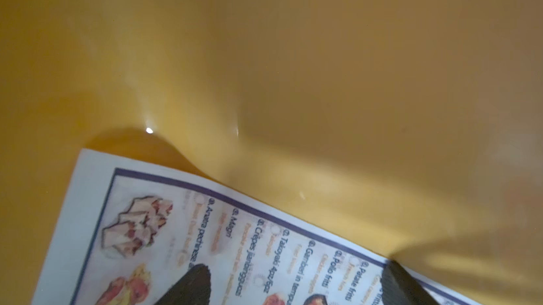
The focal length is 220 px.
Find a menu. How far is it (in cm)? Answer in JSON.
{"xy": [148, 220], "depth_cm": 9.4}
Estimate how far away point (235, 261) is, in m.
0.099
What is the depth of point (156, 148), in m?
0.093
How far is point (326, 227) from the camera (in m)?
0.095
